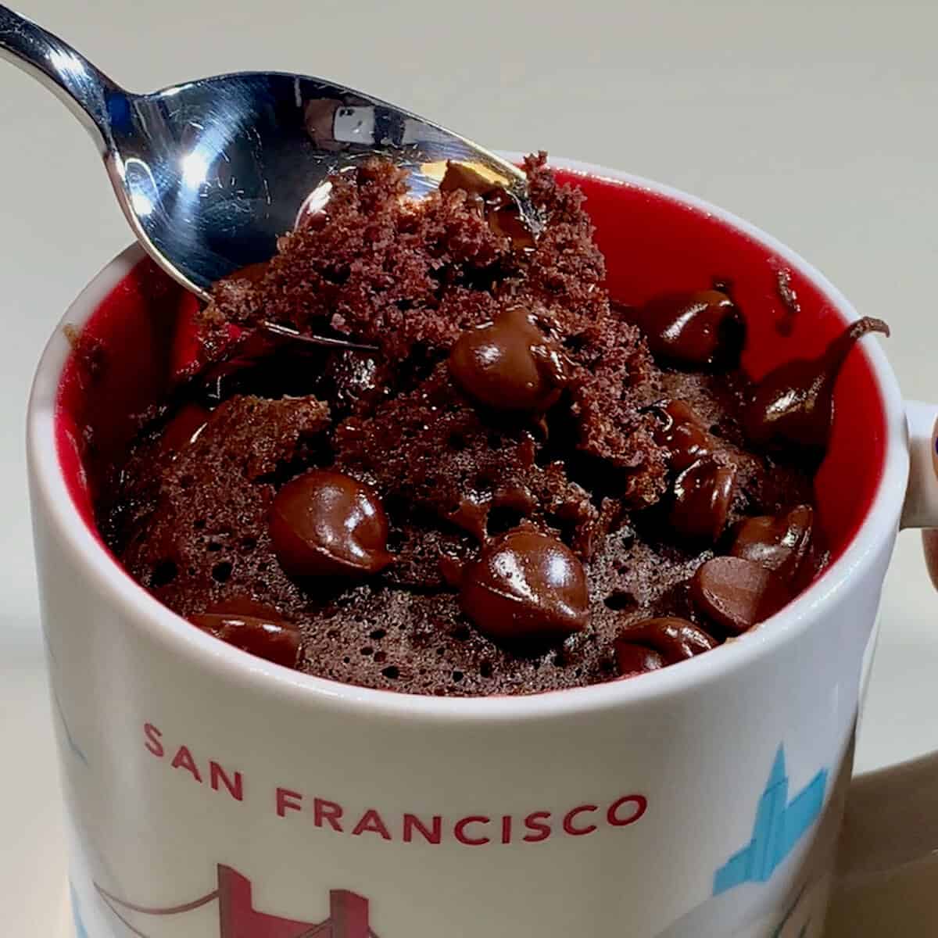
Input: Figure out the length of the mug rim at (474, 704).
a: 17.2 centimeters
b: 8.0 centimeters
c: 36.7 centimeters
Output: b
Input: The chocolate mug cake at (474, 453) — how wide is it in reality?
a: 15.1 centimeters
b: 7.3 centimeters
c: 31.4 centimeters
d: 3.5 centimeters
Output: b
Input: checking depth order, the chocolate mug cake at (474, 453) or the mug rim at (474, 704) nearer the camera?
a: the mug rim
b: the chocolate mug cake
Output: a
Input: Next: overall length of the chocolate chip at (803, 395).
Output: 1.9 centimeters.
